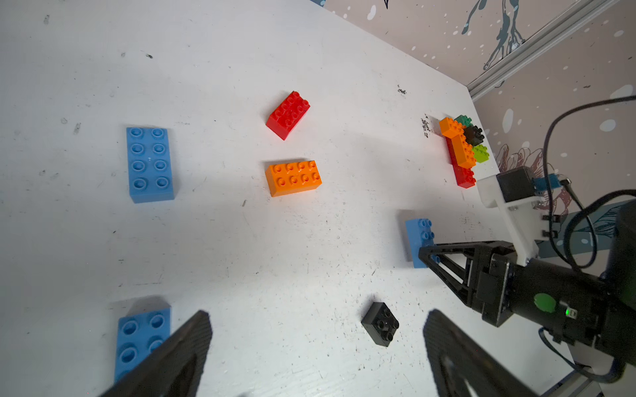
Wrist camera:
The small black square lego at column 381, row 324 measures 35 millimetres across.
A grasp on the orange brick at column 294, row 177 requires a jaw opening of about 35 millimetres.
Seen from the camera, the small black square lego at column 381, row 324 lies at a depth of 255 millimetres.
